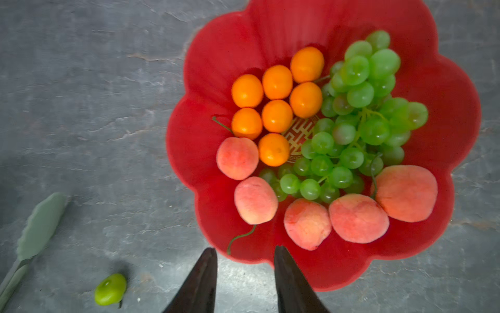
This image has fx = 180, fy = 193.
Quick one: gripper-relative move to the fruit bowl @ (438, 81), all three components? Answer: right by 6.2 inches, up by 2.9 inches and forward by 3.4 inches
